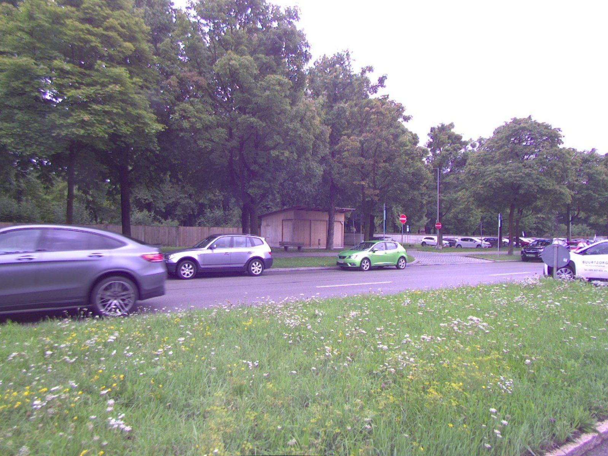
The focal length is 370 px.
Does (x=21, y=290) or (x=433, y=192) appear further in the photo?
(x=433, y=192)

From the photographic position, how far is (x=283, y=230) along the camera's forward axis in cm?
3543

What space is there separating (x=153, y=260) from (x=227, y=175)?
15.9 metres

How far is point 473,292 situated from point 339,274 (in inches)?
269

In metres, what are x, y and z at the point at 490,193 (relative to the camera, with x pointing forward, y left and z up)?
(31.70, -15.26, 2.72)

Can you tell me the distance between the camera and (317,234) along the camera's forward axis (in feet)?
118

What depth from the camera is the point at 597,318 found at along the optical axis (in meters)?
5.85

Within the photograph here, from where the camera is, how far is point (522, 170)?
99.7ft

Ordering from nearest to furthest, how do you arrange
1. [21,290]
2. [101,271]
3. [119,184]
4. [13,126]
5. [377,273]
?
[21,290], [101,271], [13,126], [377,273], [119,184]

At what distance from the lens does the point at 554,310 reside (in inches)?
235

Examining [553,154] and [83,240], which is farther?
[553,154]

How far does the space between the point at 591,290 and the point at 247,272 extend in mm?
10719

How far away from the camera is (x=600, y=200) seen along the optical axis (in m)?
34.7

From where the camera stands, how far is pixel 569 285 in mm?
8877

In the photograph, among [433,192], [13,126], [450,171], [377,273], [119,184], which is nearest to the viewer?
[13,126]

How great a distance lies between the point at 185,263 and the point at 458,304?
17.0ft

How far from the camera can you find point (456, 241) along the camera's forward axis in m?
47.4

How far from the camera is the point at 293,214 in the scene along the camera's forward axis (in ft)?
113

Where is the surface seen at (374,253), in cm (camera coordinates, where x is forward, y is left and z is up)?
(1852, -342, -119)

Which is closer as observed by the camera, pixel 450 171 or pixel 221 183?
pixel 221 183

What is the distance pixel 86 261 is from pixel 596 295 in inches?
370

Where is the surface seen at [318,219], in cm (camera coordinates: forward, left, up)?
(3614, -136, 84)

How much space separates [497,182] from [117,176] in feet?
91.4
